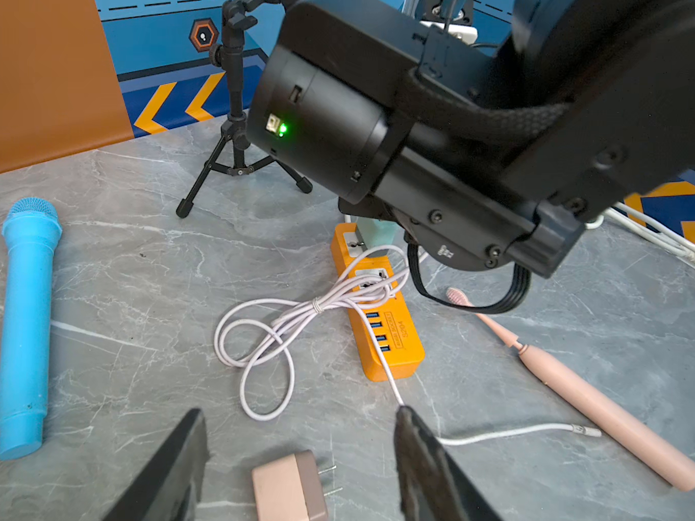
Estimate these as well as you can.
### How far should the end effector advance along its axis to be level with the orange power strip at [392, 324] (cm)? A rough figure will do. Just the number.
18

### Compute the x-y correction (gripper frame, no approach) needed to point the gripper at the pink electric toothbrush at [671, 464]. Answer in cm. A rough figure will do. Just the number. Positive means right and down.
+29, +19

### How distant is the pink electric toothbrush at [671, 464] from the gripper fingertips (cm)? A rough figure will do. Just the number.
36

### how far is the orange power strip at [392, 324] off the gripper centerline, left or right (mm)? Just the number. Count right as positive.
+84

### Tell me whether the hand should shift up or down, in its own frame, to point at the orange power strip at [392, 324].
down

